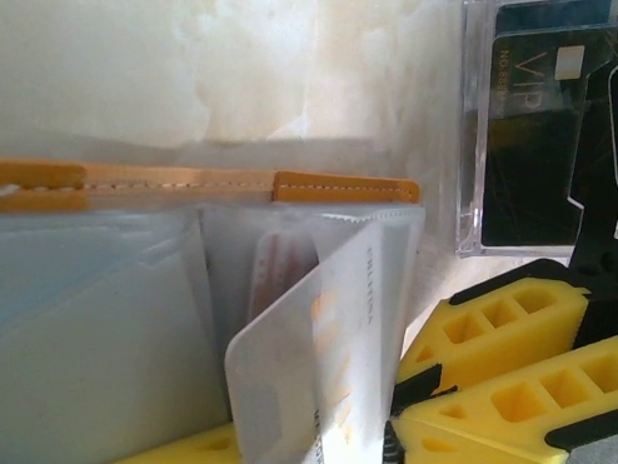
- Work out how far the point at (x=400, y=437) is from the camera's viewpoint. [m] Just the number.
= 0.079
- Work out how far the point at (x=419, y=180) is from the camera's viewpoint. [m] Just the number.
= 0.167
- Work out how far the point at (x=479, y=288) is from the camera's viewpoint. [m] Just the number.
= 0.157
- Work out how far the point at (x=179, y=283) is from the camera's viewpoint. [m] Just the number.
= 0.076
